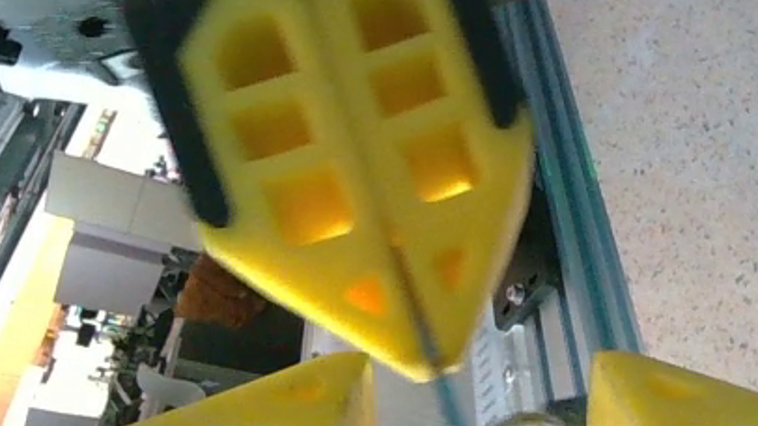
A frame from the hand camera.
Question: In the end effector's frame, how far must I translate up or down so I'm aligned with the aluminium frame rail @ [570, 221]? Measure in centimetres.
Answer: Down: 19.9 cm

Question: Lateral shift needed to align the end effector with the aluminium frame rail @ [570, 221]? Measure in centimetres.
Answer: Right: 6.2 cm

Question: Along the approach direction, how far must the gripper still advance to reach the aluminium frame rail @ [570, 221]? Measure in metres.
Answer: 0.328 m

